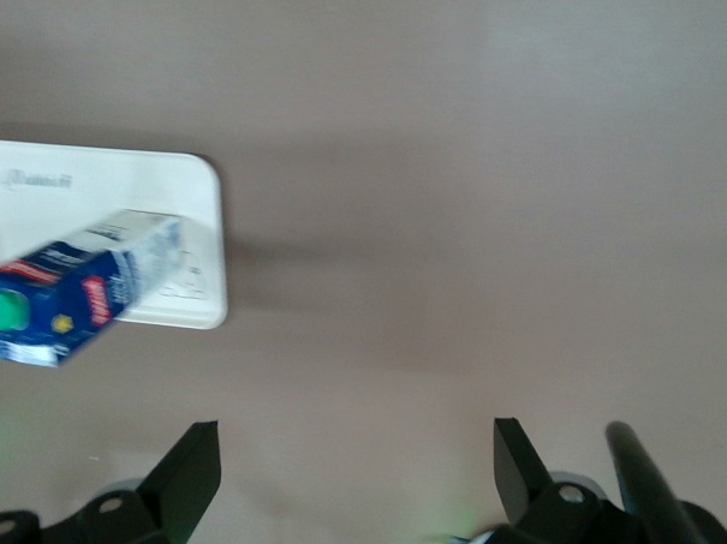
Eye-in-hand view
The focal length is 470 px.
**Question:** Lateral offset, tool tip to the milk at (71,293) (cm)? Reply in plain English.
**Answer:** For the milk at (71,293): 25.9 centimeters left.

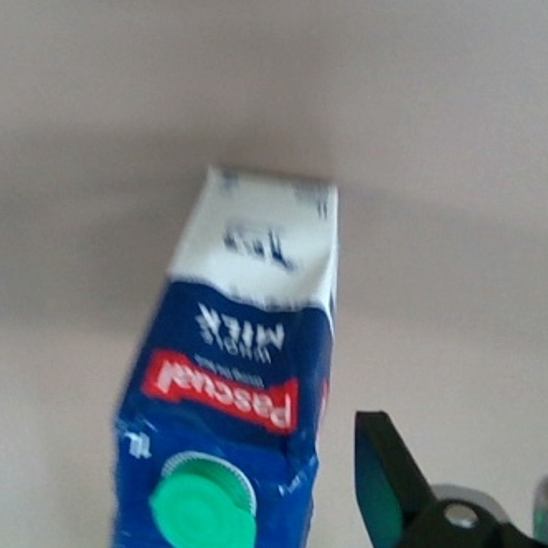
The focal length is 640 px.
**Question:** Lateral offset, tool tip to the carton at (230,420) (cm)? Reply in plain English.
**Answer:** For the carton at (230,420): 1.9 centimeters right.

